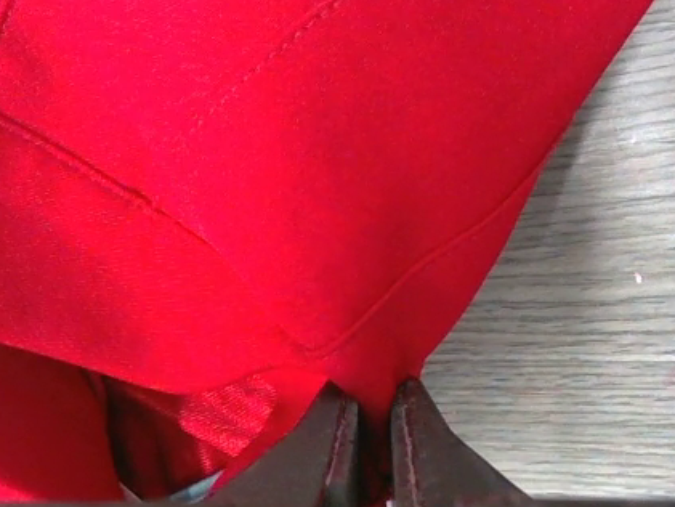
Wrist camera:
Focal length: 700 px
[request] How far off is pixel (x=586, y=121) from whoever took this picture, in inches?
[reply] 6.0in
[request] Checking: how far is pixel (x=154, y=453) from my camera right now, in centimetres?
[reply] 21.2cm
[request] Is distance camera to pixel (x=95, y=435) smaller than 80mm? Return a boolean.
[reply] False
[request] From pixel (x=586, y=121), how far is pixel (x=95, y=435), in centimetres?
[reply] 15.8cm
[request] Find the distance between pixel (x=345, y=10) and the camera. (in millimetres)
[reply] 124mm
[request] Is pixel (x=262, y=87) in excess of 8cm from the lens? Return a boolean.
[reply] True
